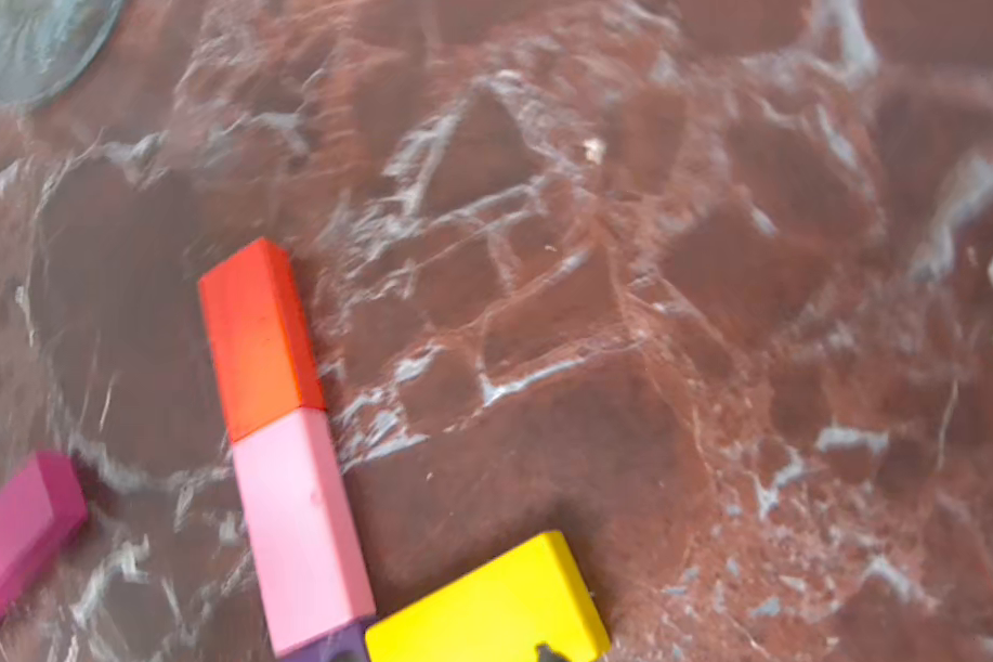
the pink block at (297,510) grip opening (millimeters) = 32
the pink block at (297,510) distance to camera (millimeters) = 220
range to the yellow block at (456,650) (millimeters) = 190
